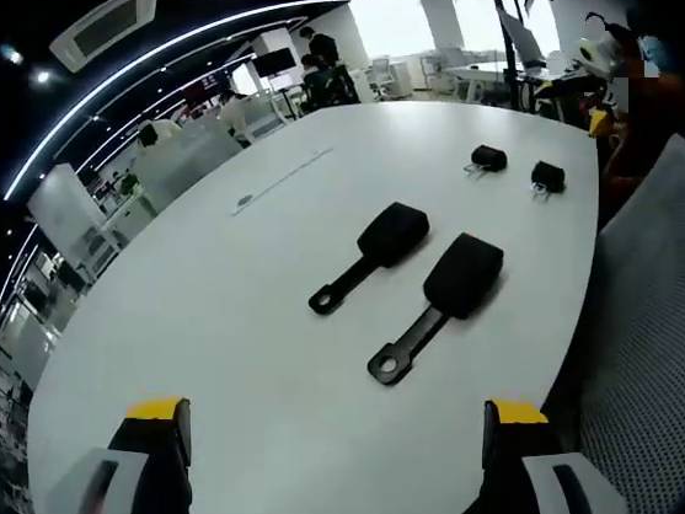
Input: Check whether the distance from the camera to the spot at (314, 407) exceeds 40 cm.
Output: no
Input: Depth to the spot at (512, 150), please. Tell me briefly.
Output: The camera is 38.6 cm from the spot at (512, 150).
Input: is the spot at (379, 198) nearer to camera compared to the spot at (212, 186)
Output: yes
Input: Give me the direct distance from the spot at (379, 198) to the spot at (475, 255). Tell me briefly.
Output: I'd say 20.4 cm.
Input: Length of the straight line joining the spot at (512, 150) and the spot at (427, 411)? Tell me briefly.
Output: The distance is about 46.5 cm.
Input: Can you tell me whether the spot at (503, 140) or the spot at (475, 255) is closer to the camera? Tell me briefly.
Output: That's the spot at (475, 255).
